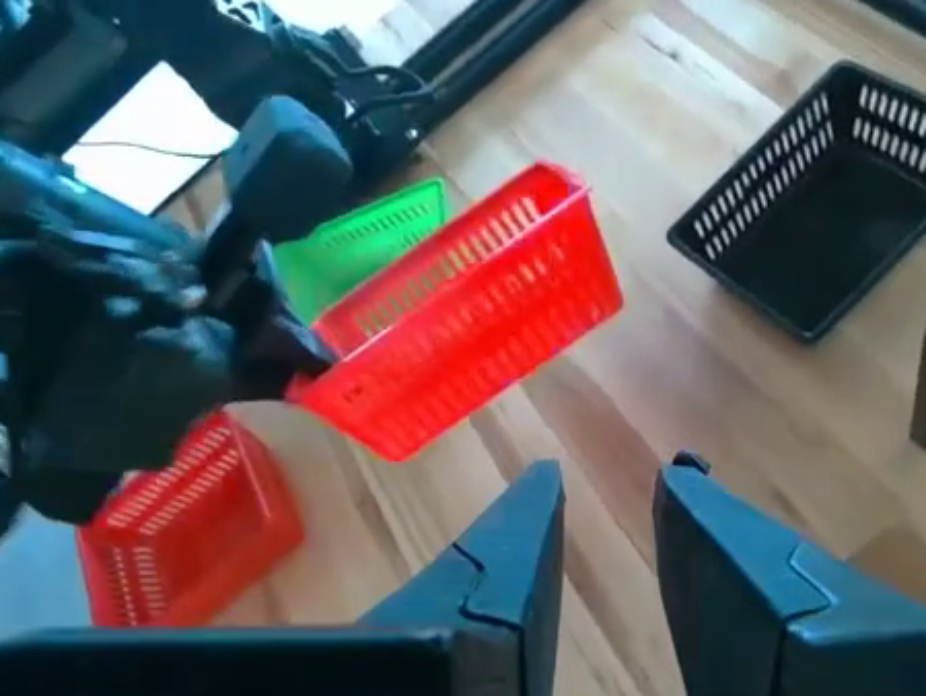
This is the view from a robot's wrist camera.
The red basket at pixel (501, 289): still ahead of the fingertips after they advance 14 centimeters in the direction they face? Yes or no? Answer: Yes
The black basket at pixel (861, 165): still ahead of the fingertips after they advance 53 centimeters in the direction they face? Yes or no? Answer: No
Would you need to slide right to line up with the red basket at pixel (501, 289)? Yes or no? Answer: No
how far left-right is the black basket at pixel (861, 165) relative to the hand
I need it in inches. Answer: 7.7 inches to the right
